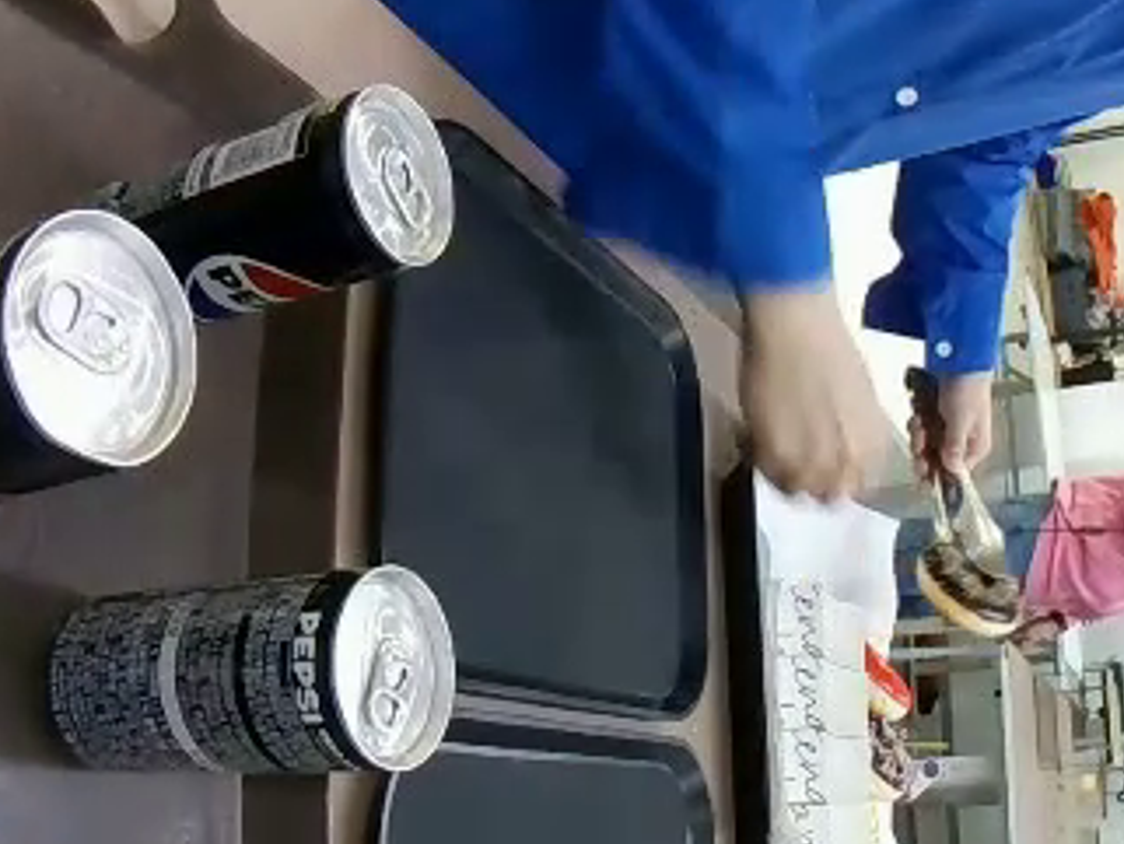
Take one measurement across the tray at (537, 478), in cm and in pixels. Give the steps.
True size ≈ 26.9 cm
Opposite edges: (531, 188), (544, 703)
Size in pixels = √((544 - 531)² + (703 - 188)²) = 515 px
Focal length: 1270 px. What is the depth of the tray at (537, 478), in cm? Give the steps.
Depth = focal length × true size / size in pixels = 1270 × 26.9 / 515 = 66.3 cm
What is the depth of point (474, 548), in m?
0.56
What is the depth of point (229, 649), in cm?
29.5
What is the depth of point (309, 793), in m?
0.41
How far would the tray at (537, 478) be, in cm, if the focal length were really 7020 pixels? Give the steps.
Depth = focal length × true size / size in pixels = 7020 × 26.9 / 515 = 366.7 cm
